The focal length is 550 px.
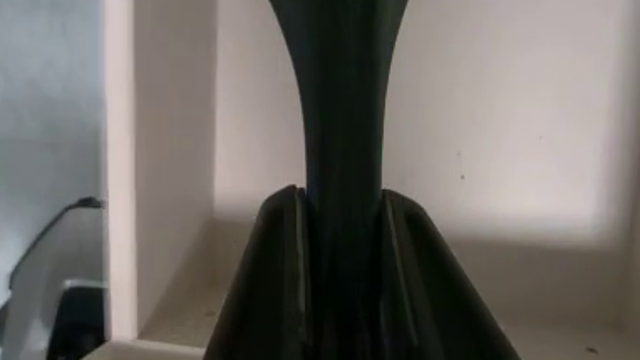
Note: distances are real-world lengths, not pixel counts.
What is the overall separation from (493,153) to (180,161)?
222 mm

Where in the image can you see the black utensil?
[337, 89]

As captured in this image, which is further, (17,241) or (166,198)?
(17,241)

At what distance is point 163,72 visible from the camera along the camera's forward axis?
336mm

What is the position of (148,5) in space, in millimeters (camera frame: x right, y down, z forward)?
(-98, -99, 313)

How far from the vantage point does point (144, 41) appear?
31.0cm

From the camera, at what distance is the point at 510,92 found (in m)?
0.388

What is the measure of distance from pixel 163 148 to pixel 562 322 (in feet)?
1.000

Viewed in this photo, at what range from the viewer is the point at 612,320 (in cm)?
38.8

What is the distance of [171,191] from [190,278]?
7.4 centimetres

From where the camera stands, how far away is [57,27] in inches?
32.76

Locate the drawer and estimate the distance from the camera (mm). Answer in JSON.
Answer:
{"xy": [161, 173], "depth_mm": 341}

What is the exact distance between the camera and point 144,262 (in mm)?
322

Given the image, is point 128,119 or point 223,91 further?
point 223,91

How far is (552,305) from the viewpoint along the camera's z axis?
15.77 inches

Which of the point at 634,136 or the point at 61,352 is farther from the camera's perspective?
the point at 61,352

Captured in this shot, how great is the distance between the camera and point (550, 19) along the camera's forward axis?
0.376m

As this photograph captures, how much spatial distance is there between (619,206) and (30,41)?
32.95 inches

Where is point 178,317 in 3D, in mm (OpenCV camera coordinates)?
(-94, 91, 350)
